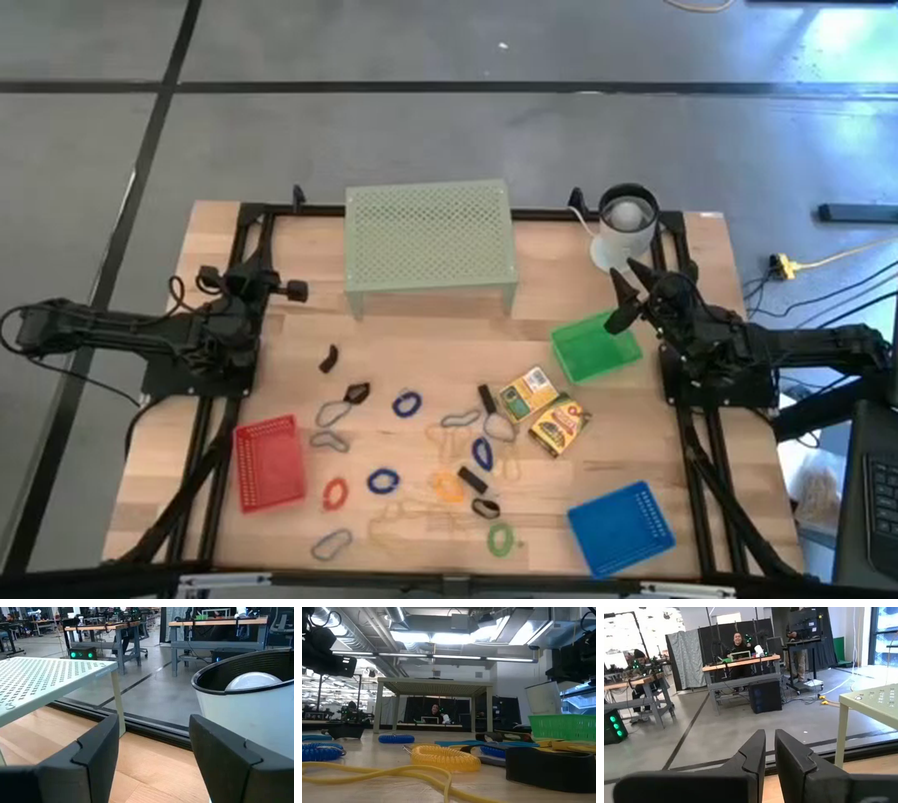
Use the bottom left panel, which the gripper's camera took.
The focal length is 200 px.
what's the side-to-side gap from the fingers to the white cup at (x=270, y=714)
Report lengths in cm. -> right: 8.3 centimetres
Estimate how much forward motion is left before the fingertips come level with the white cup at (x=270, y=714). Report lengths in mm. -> 32 millimetres
